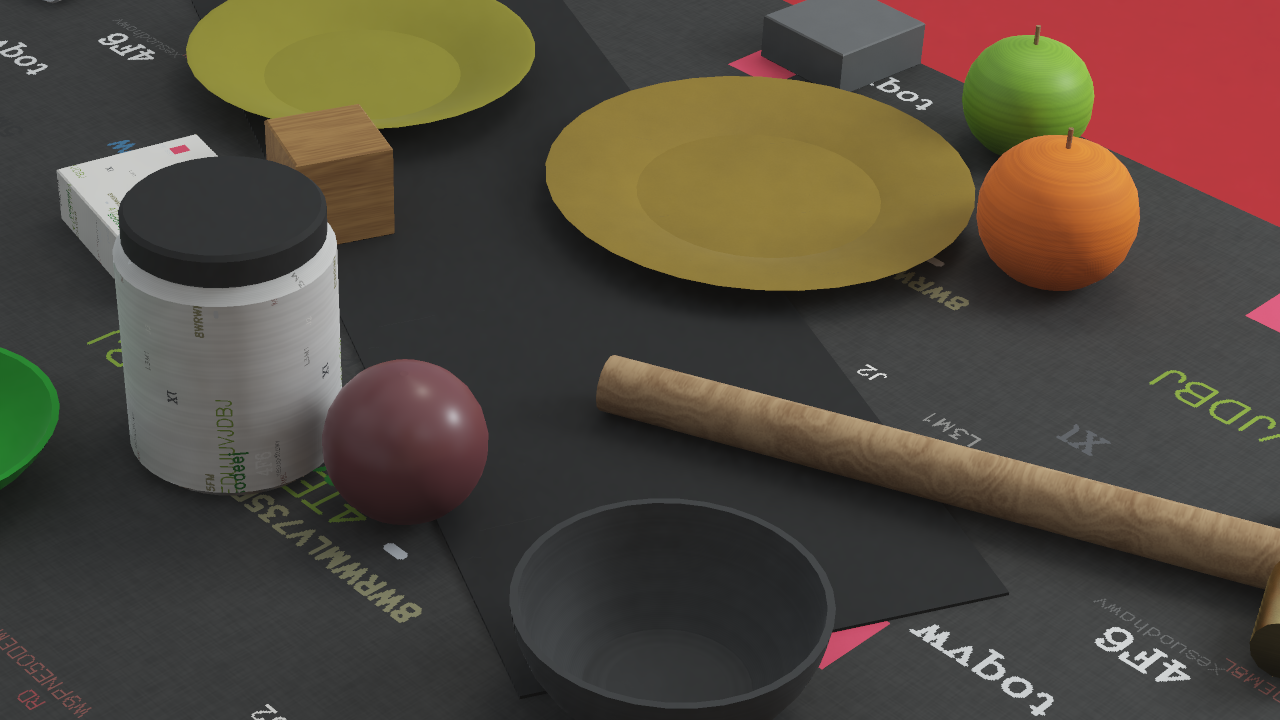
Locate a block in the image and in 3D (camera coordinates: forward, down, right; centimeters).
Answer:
(340, 167), at (112.7, -9.1, -14.1)

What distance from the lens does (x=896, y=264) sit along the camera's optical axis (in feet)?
3.71

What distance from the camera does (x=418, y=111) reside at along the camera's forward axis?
4.123ft

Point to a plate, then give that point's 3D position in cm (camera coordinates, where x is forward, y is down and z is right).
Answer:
(760,183), at (120.9, -8.9, 6.1)

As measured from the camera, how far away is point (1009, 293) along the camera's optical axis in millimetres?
1143

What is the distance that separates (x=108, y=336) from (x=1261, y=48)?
231.3 centimetres

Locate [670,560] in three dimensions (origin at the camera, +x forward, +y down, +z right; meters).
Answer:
(0.922, 0.077, 0.012)

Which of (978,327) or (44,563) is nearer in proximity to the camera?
(44,563)

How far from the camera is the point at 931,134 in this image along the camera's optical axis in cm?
123.8

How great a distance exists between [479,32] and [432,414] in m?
0.43

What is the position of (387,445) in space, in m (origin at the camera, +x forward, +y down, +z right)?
(0.931, 0.033, -0.098)

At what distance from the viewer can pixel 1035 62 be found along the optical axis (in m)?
1.21

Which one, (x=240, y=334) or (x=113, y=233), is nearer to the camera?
(x=240, y=334)

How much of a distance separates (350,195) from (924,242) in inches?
10.84

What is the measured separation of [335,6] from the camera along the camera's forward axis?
134.0 centimetres

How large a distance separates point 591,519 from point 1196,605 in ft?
0.81

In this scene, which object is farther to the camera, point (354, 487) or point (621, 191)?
point (621, 191)

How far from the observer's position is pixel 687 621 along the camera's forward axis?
919 mm

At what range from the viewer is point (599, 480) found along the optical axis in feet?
3.29
